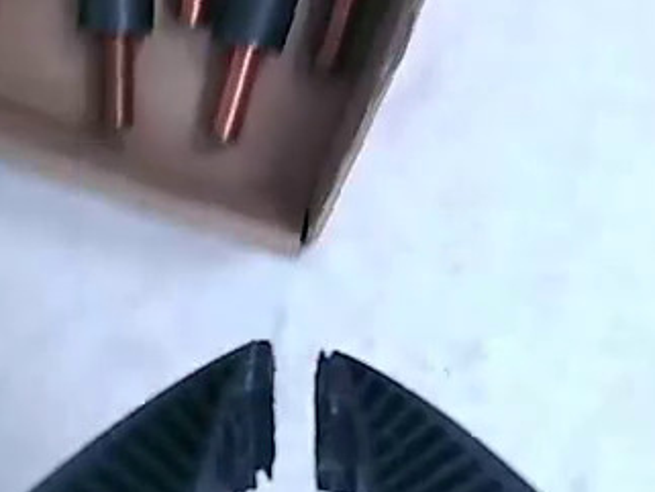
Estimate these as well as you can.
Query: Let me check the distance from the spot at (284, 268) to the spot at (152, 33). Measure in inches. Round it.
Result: 3 inches
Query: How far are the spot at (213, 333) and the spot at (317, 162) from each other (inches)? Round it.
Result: 2 inches
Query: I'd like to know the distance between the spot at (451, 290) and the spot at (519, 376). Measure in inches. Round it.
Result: 1 inch
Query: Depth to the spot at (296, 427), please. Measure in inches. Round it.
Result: 10 inches
